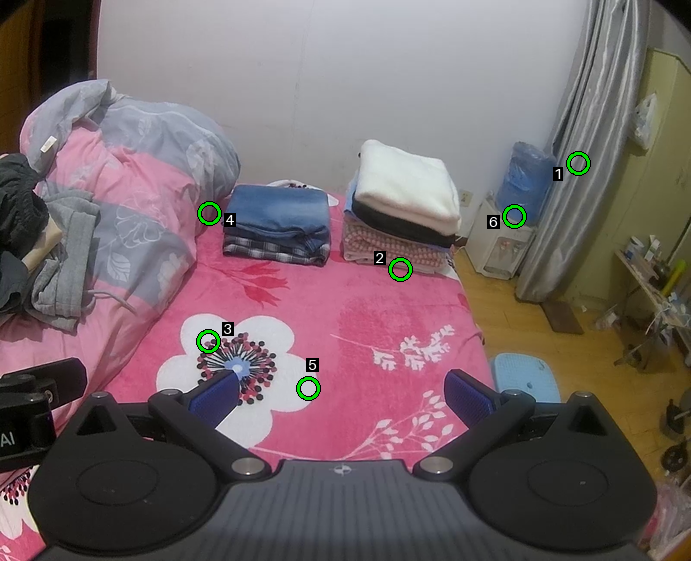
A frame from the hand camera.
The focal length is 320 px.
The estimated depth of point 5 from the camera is 18in.
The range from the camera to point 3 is 20in.
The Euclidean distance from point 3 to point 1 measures 61in.
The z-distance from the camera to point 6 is 56in.
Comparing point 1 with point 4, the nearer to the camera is point 4.
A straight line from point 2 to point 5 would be 14in long.
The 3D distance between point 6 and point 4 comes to 55in.
